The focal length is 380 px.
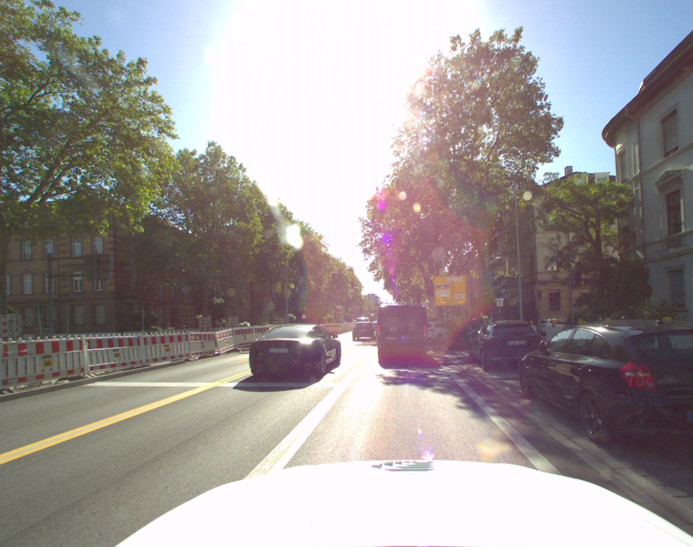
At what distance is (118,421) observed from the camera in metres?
6.16

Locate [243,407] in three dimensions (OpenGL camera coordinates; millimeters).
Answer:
(-1790, -2378, -6866)

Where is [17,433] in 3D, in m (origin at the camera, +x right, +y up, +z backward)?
(-4.48, -2.23, -5.71)

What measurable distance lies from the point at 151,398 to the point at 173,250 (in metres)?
34.8

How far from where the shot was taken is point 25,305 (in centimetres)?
4565

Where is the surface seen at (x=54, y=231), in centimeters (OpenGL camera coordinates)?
(-1851, 242, -2778)

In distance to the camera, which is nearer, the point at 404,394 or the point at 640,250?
the point at 404,394

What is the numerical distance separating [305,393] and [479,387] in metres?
3.77

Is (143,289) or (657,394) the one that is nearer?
(657,394)

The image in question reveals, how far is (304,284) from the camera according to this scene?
71.2 meters

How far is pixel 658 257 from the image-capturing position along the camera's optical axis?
17515mm

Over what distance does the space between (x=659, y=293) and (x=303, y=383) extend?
19.1 m

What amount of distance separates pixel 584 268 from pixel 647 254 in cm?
334

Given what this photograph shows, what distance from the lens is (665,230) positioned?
17.2 m

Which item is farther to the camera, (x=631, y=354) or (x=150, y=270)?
(x=150, y=270)

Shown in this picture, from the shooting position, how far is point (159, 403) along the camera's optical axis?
24.2 feet

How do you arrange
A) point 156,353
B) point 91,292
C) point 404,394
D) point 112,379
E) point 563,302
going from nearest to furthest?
1. point 404,394
2. point 112,379
3. point 156,353
4. point 563,302
5. point 91,292

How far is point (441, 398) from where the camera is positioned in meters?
6.88

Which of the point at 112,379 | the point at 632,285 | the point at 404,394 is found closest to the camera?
the point at 404,394

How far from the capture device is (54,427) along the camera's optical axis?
6020 mm

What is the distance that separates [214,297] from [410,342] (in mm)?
54145

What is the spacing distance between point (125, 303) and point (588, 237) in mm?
45102

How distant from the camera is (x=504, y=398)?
21.4 ft
